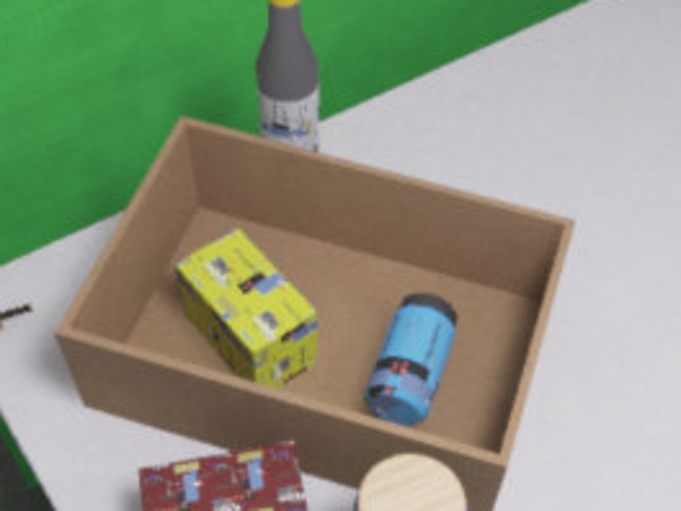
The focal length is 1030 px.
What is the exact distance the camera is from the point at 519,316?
3.297 ft

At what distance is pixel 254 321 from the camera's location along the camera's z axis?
898mm

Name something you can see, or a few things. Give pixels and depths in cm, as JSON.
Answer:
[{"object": "jar", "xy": [411, 360], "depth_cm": 90.1}, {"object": "bottle", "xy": [287, 68], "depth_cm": 99.5}, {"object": "box", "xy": [225, 507], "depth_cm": 79.9}]

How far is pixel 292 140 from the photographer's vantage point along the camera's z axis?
41.76 inches

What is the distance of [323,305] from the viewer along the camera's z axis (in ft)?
3.313

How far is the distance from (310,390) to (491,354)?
0.578 feet

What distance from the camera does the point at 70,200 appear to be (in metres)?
1.448

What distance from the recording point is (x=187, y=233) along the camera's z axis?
3.490ft

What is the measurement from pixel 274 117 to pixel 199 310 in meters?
0.216

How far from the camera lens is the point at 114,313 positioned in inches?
36.86

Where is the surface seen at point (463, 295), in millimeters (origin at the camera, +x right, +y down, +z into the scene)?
(121, 40, 1020)

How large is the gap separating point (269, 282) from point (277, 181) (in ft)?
0.424

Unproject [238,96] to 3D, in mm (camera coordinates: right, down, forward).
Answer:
(-142, -220, 1499)

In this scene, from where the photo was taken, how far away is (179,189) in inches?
40.06
